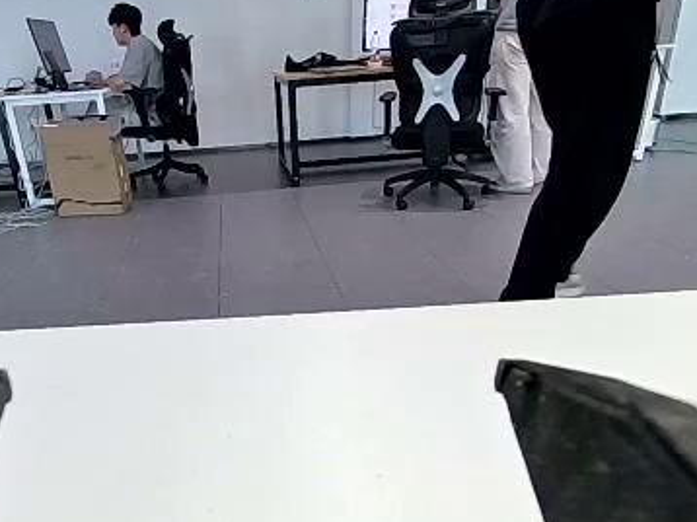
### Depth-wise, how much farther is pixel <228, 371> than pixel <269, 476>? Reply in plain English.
Looks like 8.5 centimetres.

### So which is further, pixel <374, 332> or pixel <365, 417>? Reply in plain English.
It's pixel <374, 332>.

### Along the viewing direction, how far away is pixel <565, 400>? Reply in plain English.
Roughly 8.3 centimetres from the viewpoint.

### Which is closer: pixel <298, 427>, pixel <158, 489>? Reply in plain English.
Pixel <158, 489>, I think.

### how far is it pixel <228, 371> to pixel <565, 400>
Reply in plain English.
It comes to 29.9 centimetres.

